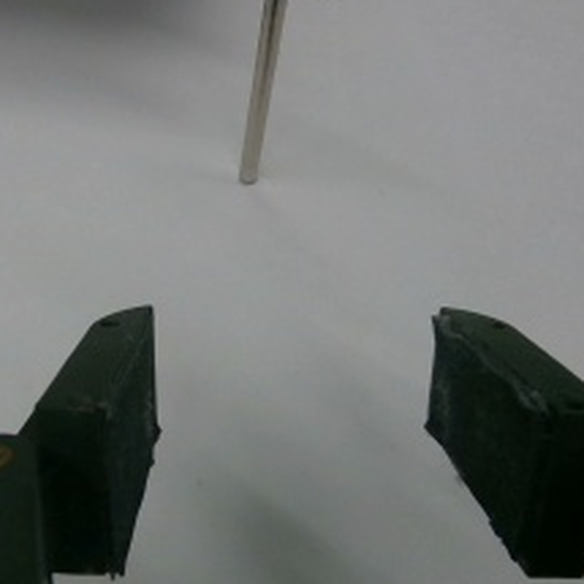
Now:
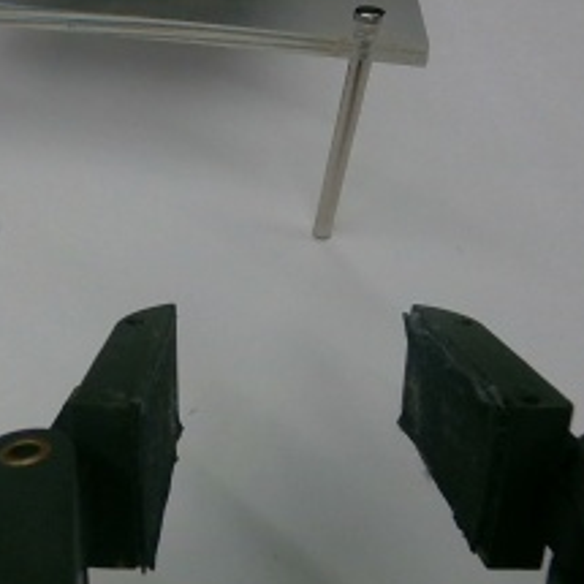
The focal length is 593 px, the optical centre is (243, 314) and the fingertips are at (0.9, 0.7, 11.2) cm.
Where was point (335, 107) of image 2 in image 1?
[253, 46]
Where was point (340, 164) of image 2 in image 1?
[262, 107]
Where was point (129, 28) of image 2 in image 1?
out of view
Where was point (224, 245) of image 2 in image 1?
[151, 193]
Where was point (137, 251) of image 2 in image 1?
[63, 199]
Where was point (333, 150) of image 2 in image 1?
[254, 92]
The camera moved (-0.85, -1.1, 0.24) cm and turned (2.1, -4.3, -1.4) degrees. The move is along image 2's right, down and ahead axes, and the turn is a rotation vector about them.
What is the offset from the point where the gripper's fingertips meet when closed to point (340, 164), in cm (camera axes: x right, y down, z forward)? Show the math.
Match in image 1: (262, 107)
Lens distortion: small
Corrected for the turn = (262, 107) rotated by (-2.1, 4.3, 1.4) degrees = (311, 131)
Shift in y = 131 - 164 = -33 px
Pixels from centre = 131 - 314 = -183 px
Depth = (focal length · move down - pixels from centre · move ahead) / shift = (593 · (-1.1) - (-183) · 0.24) / (-33) = (-652.3 - (-43.92)) / (-33) = -608.38 / (-33) = 18.4 cm
Right of the camera = (x - centre x) · depth / focal length = (340 - 243) · 18.4 / 593 = 3.0 cm
Down from the camera = (y - centre y) · depth / focal length = (164 - 314) · 18.4 / 593 = -4.7 cm
Offset = (right, down, depth) - fingertips = (3.0, -4.7, 18.4) - (0.9, 0.7, 11.2) = (2.1, -5.4, 7.2) cm
Between the fingers? no
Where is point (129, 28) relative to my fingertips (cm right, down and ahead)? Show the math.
Match in image 1: out of view, so can't triangulate
Depth by eye ≈ 14.5 cm
Right of the camera = (x - centre x) · depth / focal length = (129 - 243) · 14.5 / 593 = -2.8 cm
Down from the camera = (y - centre y) · depth / focal length = (28 - 314) · 14.5 / 593 = -7.0 cm
Offset = (right, down, depth) - fingertips = (-2.8, -7.0, 14.5) - (0.9, 0.7, 11.2) = (-3.7, -7.7, 3.3) cm
Between the fingers? no
